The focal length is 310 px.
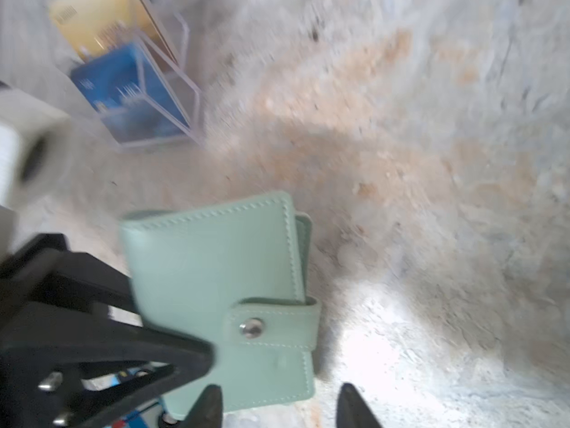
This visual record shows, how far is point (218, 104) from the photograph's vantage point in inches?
8.15

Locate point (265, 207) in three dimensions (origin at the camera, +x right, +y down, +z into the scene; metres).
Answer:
(-0.008, -0.002, 0.118)

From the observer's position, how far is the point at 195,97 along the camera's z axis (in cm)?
20.4

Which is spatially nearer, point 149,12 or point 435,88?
point 435,88

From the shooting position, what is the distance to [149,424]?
0.211 meters

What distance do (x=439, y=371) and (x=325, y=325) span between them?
0.055 metres

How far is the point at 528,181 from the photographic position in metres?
0.122

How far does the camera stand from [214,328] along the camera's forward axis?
133mm

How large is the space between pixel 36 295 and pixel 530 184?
0.677 ft

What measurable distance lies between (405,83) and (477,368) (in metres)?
0.120

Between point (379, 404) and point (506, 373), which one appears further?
point (379, 404)

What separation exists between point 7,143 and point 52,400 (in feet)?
0.311

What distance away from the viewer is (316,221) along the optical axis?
0.166 metres

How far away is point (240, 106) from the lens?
0.197 m

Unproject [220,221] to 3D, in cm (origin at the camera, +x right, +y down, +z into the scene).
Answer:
(-2.5, 0.3, 11.6)

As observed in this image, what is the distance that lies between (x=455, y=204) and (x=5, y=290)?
19.2 centimetres

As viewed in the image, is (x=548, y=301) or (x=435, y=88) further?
(x=435, y=88)

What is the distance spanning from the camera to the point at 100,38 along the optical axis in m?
0.205

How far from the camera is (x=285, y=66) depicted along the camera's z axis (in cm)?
18.0

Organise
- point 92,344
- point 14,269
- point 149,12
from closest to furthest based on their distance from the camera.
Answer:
point 92,344, point 14,269, point 149,12

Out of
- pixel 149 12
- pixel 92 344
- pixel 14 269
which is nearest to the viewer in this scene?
pixel 92 344

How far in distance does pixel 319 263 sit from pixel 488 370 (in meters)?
0.083

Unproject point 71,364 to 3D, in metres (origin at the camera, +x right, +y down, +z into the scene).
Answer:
(-0.090, 0.059, 0.124)
